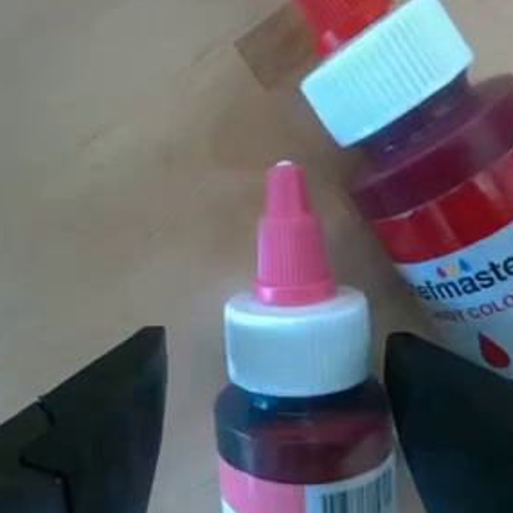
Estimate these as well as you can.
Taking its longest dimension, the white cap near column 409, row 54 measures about 26 mm.
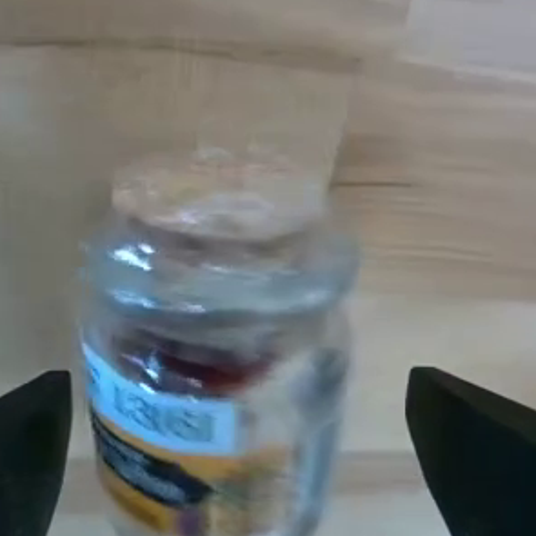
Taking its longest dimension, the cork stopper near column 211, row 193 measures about 38 mm.
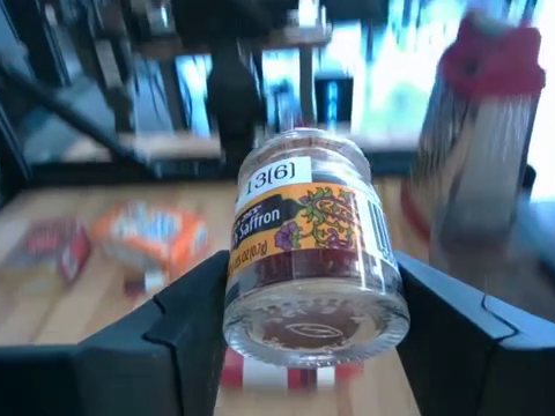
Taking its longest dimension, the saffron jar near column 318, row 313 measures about 60 mm.
